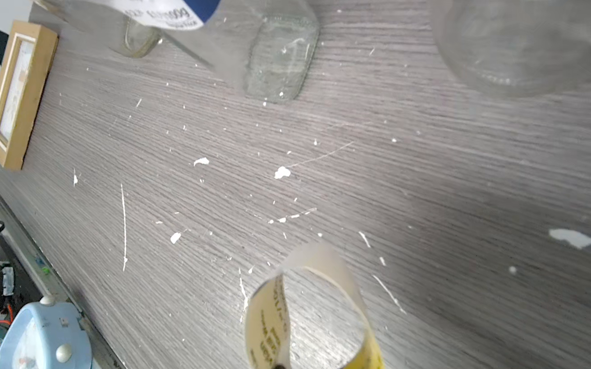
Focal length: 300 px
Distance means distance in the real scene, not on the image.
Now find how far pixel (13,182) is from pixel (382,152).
53.9 centimetres.
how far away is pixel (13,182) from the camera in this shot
42.7 centimetres.
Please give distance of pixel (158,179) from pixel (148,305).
9.9 centimetres.
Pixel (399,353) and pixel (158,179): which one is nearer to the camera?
Pixel (399,353).
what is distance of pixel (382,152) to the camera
16.5 centimetres.
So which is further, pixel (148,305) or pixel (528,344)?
Pixel (148,305).
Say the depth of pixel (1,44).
50.9 centimetres.
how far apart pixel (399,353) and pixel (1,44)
73.8 centimetres.
